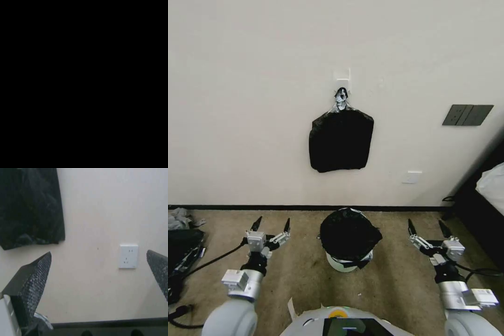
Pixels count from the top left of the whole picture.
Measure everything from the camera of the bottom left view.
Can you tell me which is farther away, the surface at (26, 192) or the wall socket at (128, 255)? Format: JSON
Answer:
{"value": "wall socket at (128, 255)"}
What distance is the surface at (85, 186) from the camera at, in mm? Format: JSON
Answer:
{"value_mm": 480}
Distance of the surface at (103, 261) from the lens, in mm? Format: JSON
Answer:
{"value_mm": 577}
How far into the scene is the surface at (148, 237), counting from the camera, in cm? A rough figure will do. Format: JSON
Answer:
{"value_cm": 54}
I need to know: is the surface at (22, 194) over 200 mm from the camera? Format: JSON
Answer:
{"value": true}
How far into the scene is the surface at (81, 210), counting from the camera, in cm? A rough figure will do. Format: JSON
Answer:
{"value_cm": 51}
